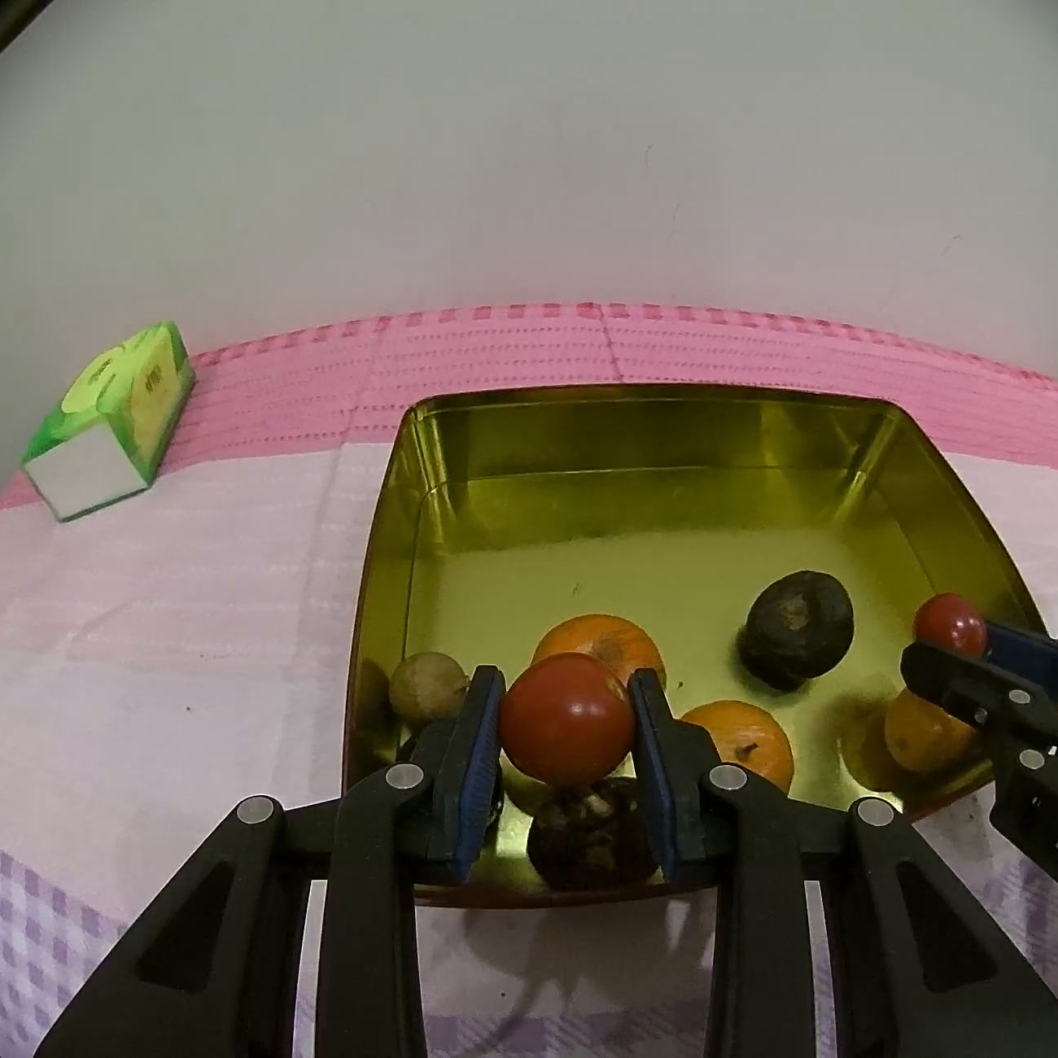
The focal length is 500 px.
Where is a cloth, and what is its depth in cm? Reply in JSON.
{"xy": [133, 615], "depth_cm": 17.5}
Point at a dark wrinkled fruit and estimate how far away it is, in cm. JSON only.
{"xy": [797, 633], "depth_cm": 15.3}
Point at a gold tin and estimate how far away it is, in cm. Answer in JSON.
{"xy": [649, 504], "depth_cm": 21.8}
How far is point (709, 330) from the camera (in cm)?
32.8
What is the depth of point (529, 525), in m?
0.211
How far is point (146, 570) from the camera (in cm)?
19.1
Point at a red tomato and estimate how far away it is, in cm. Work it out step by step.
Location: (567, 714)
Edge pixels: (520, 675), (613, 768)
Size in pixels = sqrt((613 - 520)^2 + (768 - 675)^2) = 132 px
Real size ≈ 2.8 cm
Distance from the camera = focal length * real size / size in pixels = 500 * 2.8 / 132 = 10.6 cm
